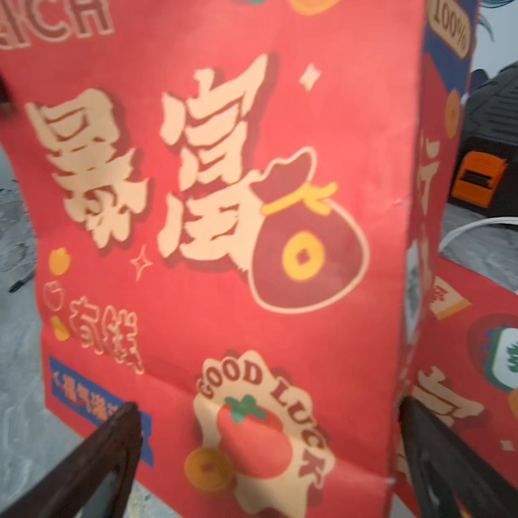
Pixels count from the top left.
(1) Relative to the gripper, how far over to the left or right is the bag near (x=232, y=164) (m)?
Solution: From here, 0.014 m left.
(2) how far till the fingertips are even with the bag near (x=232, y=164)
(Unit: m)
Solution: Approximately 0.031 m.
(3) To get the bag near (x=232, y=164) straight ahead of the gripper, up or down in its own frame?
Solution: The gripper should go up.
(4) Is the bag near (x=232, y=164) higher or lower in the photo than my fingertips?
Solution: The bag near (x=232, y=164) is higher in the photo.
